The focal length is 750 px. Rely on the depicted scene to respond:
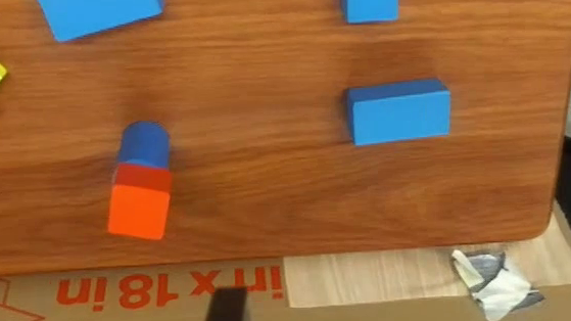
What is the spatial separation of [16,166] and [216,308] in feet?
1.205

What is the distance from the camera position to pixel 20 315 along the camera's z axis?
0.488 m

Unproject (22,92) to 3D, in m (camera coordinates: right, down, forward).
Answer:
(-0.153, -0.039, 0.455)

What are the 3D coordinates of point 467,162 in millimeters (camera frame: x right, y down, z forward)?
(119, 1, 487)

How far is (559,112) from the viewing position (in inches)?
18.84

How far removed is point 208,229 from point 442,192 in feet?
0.515

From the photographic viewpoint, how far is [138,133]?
0.448 m

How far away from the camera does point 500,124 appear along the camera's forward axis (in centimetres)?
47.9

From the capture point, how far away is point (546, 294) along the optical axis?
492 millimetres

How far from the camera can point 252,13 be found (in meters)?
0.444

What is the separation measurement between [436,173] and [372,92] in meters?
0.077

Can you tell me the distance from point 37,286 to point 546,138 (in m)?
0.352

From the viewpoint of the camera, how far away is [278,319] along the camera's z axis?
18.95 inches

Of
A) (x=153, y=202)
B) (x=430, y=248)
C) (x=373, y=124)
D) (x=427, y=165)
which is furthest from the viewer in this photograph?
(x=430, y=248)

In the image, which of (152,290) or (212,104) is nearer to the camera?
(212,104)

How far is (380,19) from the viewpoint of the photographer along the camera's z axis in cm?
45.0

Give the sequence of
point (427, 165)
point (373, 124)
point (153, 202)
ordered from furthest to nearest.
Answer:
point (427, 165), point (373, 124), point (153, 202)

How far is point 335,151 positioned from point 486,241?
12.8 centimetres

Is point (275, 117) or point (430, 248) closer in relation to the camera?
point (275, 117)

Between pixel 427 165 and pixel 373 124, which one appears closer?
pixel 373 124

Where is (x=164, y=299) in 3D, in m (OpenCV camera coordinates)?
(-0.079, 0.092, 0.493)

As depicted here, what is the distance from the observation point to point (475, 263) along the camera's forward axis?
508 millimetres

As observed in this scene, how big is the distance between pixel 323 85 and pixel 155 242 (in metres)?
0.151
